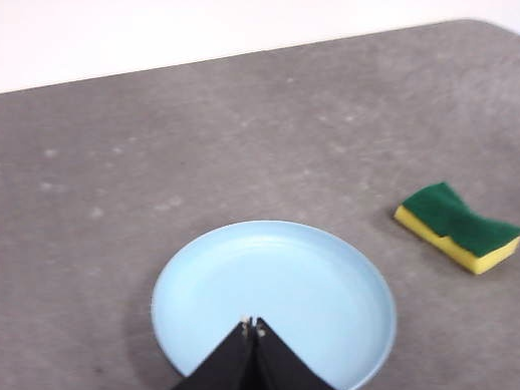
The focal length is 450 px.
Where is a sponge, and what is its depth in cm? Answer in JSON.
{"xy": [458, 227], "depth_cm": 45.2}
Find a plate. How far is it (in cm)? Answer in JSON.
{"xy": [274, 302], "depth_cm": 41.0}
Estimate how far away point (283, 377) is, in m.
0.094
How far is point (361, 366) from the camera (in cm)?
35.4
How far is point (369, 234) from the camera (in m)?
0.491
